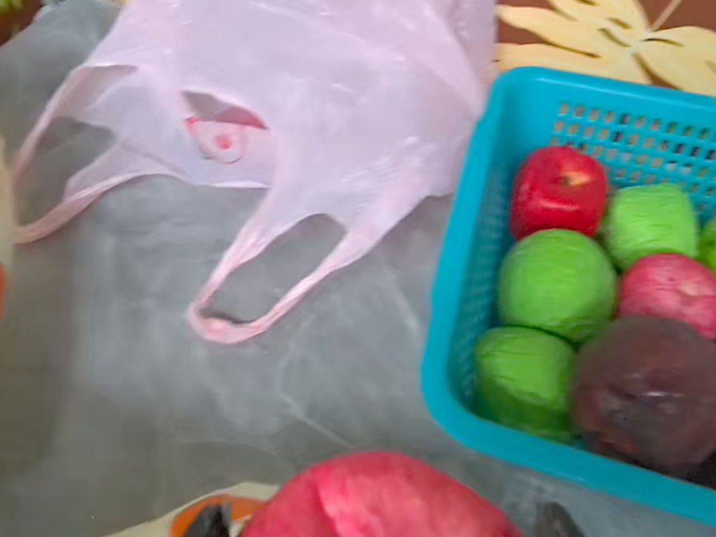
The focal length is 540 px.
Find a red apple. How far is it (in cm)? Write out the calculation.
Location: (562, 180)
Endpoints: (513, 192), (607, 192)
Apparent size = 607 − 513 = 94 px
Physical size ≈ 6.3 cm
Distance from the camera = focal length × physical size / apparent size = 540 × 6.3 / 94 = 36.2 cm
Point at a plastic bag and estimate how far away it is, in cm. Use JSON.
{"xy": [290, 66], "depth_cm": 40.6}
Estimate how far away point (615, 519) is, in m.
0.317
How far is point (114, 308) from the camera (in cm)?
40.1
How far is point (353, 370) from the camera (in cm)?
37.2
